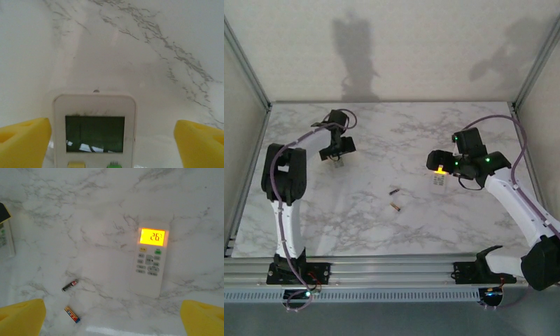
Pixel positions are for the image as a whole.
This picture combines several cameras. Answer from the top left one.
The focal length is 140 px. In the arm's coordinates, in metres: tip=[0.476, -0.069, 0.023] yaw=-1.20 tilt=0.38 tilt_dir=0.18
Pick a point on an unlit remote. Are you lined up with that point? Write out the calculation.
Unlit remote: pixel (94, 105)
Where the gripper would land: (112, 126)
Error right in the image ≈ -0.013 m
Error up in the image ≈ 0.017 m
Image right, in the arm's axes = (cos(yaw), sin(yaw)) = (cos(-1.20), sin(-1.20)) = (0.362, -0.932)
Image up, in the arm's axes = (-sin(yaw), cos(yaw)) = (0.932, 0.362)
Move = error right · image right + error up · image up = -0.013 · (0.362, -0.932) + 0.017 · (0.932, 0.362) = (0.011, 0.018) m
Goal = tip + move = (0.476, -0.069) + (0.011, 0.018) = (0.487, -0.051) m
Distance to move = √(0.011² + 0.018²) = 0.021 m
Lined up (within 0.02 m)? 0.021 ≥ 0.02, so no
